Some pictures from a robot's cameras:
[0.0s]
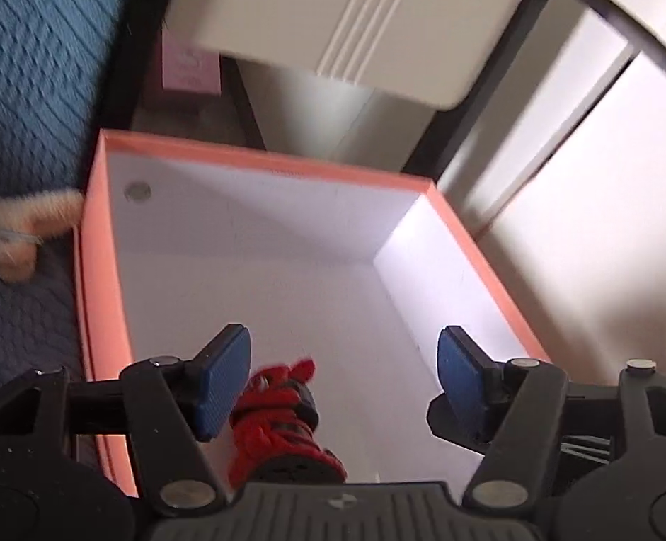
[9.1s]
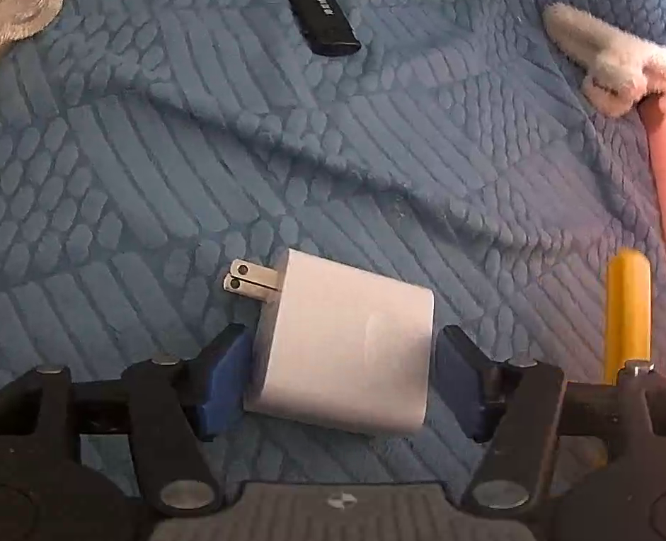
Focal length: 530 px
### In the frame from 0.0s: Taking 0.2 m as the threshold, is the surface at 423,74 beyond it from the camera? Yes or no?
yes

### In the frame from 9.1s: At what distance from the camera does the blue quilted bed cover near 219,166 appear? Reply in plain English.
Its depth is about 0.200 m.

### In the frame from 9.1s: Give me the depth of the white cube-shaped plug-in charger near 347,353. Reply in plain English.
I'd estimate 0.153 m.

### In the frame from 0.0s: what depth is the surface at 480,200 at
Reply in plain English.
I'd estimate 0.629 m.

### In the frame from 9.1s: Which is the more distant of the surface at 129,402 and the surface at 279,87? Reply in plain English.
The surface at 279,87, I'd say.

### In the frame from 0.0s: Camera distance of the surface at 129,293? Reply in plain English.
It's 0.392 m away.

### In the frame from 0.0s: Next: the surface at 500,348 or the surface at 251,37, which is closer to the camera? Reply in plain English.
The surface at 251,37.

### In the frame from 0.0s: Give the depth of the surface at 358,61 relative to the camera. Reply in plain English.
It's roughly 0.397 m from the lens.

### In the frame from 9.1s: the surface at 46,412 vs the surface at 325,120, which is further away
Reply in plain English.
The surface at 325,120 sits farther back.

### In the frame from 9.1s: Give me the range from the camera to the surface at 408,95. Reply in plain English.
It's roughly 0.252 m from the lens.

